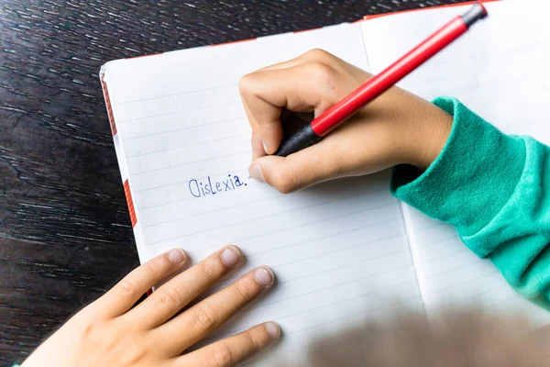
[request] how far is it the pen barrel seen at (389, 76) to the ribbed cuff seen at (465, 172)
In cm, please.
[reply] around 9.6 centimetres
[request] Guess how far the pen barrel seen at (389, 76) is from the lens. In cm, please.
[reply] around 32.6 centimetres
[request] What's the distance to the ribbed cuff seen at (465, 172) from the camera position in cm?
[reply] around 39.2 centimetres
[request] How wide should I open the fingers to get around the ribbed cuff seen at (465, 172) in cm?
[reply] around 7.1 centimetres
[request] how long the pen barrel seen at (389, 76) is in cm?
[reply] around 8.7 centimetres
